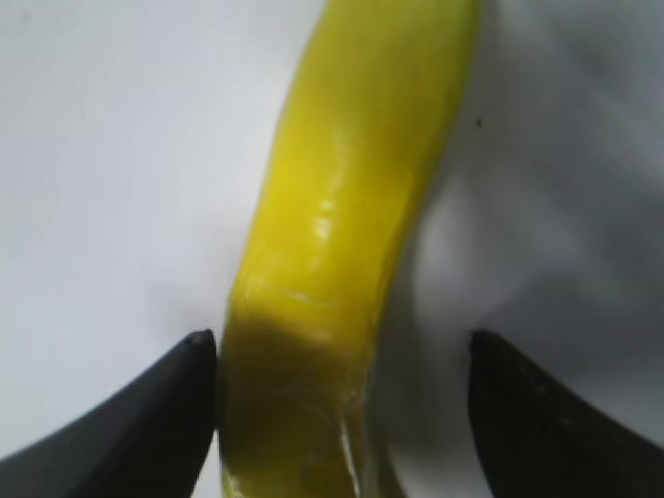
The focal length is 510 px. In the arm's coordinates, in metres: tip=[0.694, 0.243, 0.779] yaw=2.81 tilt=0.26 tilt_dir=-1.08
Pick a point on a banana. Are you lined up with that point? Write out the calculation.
Banana: pixel (371, 108)
Going straight down, the gripper lands at: (344, 372)
Gap right in the image: about 0.007 m
Gap up in the image: about 0.060 m
Image right, in the arm's axes = (cos(yaw), sin(yaw)) = (cos(2.81), sin(2.81)) = (-0.946, 0.326)
Image up, in the arm's axes = (-sin(yaw), cos(yaw)) = (-0.326, -0.946)
Move = gap right * image right + gap up * image up = 0.007 * (-0.946, 0.326) + 0.060 * (-0.326, -0.946) = (-0.026, -0.054) m
Goal = tip + move = (0.694, 0.243) + (-0.026, -0.054) = (0.668, 0.189) m
Length of the move = sqrt((-0.026)^2 + (-0.054)^2) = 0.060 m
Lined up (within 0.02 m)? 0.060 >= 0.02, so no
